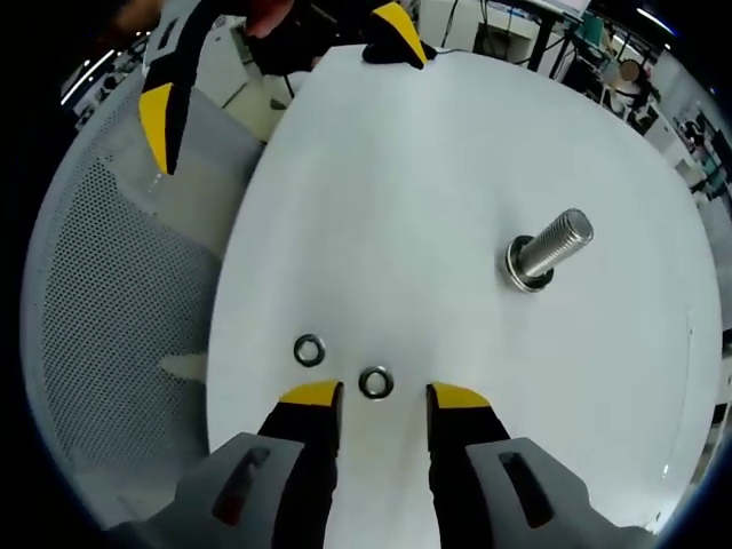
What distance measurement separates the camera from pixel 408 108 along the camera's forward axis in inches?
7.59

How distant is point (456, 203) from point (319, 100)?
190 mm

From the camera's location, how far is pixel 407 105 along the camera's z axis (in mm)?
194

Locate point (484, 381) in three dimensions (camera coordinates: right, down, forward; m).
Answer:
(0.063, 0.058, 0.121)

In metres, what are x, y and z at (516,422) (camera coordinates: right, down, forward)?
(0.086, 0.087, 0.111)

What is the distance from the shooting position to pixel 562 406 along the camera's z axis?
110 mm

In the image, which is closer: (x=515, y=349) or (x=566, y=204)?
(x=515, y=349)

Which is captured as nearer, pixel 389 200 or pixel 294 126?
pixel 389 200

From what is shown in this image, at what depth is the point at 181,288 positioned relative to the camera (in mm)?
137

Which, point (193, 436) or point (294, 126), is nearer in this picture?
point (193, 436)

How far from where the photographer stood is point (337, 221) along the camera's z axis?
0.155m

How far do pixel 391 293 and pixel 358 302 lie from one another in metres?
0.020

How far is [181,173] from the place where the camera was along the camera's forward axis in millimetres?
129

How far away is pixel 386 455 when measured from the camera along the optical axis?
0.111 metres

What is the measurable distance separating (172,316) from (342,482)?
15.9 cm

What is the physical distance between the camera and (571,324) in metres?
0.126

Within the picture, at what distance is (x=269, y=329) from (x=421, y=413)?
3.98 inches
